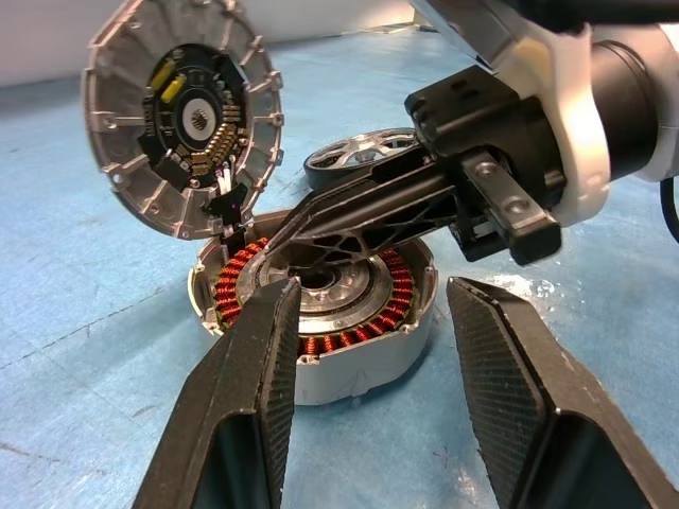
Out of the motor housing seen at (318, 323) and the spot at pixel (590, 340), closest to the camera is the motor housing seen at (318, 323).
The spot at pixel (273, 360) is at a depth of 7.3 centimetres.
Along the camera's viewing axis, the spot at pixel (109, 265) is 21.0 centimetres out.
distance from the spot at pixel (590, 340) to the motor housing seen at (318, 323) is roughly 11.8 centimetres
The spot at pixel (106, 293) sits 19.2 centimetres from the camera.
